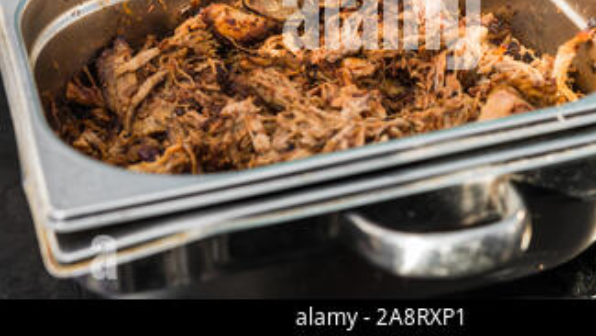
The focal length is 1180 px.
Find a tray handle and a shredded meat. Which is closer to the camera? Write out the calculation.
Tray handle: at (446, 243), depth ≈ 50.1 cm
Shredded meat: at (296, 89), depth ≈ 62.4 cm
Depths: 50.1 < 62.4
Closer: tray handle
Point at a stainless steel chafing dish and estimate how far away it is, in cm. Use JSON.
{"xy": [365, 175], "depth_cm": 52.1}
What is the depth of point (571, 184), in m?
0.55
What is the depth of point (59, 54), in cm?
62.5
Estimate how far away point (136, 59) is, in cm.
63.4
